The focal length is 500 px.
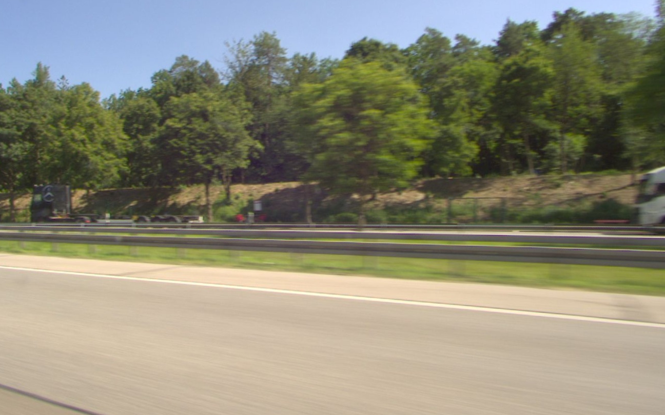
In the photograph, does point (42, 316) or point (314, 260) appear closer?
point (42, 316)

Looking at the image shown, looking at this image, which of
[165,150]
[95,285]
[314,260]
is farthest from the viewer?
[165,150]

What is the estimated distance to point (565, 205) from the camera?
44705 millimetres

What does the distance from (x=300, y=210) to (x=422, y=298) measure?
41.1m

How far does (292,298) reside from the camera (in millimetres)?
8536

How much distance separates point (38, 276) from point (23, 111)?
4575cm

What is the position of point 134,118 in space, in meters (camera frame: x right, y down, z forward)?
(-21.47, -9.28, 52.54)

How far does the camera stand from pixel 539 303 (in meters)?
8.48

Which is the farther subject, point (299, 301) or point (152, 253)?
point (152, 253)

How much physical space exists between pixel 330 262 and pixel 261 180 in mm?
51516

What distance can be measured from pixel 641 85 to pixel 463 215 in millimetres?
28318

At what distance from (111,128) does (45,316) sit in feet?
150

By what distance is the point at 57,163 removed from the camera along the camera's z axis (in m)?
44.1

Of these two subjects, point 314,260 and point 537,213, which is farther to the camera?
point 537,213

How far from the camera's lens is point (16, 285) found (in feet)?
30.8

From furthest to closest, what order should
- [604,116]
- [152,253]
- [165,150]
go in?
1. [604,116]
2. [165,150]
3. [152,253]

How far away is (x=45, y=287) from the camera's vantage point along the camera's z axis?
931cm

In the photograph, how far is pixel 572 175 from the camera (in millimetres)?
50308

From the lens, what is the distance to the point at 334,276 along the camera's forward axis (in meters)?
11.3

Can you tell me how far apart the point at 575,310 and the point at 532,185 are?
43082 millimetres

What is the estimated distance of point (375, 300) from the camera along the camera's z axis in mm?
8490

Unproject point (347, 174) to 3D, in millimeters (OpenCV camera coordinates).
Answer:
(652, -1516, 24423)

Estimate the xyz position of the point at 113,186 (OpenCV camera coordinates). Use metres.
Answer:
(-31.08, -2.92, 68.31)
